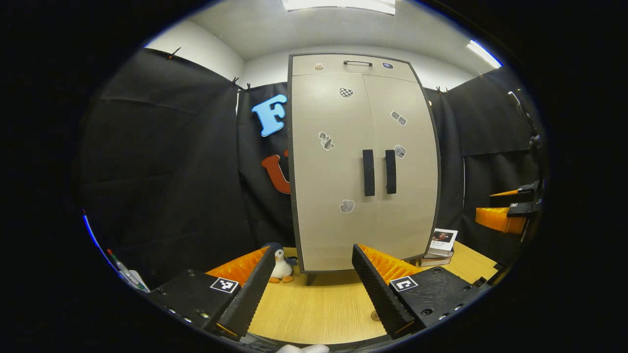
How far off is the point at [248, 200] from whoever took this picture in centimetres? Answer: 110.4 cm
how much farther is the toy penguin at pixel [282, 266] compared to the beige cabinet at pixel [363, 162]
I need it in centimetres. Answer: 19.8 cm
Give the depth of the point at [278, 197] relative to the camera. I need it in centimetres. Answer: 113.5 cm
